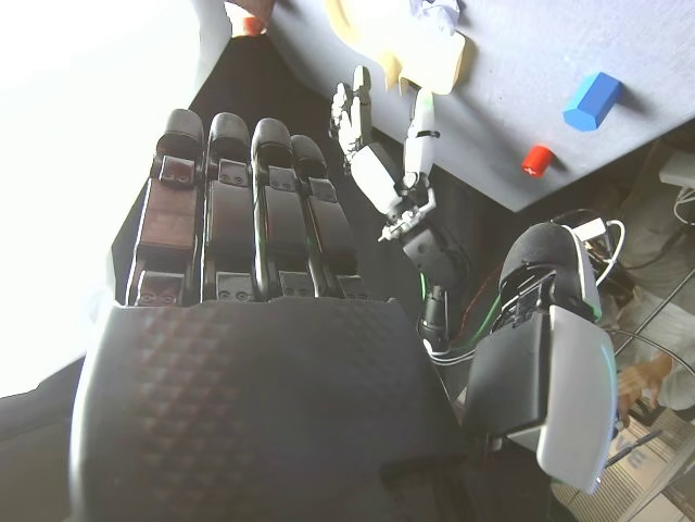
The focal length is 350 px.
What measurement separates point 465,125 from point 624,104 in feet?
0.826

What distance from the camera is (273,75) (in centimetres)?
71.4

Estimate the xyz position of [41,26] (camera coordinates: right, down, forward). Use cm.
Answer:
(-35.2, -29.0, 36.5)

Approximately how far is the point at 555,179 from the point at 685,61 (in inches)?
12.06

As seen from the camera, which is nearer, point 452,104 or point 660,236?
point 452,104

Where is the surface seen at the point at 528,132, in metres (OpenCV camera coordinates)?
(0.232, -0.191, 0.439)

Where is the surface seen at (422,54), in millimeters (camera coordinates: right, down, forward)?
(87, -266, 400)

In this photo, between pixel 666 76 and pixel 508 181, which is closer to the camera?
pixel 666 76

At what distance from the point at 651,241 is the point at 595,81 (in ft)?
3.891

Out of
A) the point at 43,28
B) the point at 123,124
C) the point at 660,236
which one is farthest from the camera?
the point at 660,236

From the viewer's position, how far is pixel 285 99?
0.757 m

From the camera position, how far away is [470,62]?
373 mm

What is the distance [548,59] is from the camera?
0.991ft

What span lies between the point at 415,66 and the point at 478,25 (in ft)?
0.444

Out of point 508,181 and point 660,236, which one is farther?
point 660,236

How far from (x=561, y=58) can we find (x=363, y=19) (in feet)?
0.759

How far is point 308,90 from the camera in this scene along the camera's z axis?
31.04 inches

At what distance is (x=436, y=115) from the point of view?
1.807ft

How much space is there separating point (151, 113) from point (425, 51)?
1.370ft

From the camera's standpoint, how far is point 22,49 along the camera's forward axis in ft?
1.193

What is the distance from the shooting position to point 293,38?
0.582m

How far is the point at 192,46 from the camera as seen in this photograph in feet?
1.663

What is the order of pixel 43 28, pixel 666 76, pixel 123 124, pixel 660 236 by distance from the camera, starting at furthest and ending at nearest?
1. pixel 660 236
2. pixel 123 124
3. pixel 43 28
4. pixel 666 76
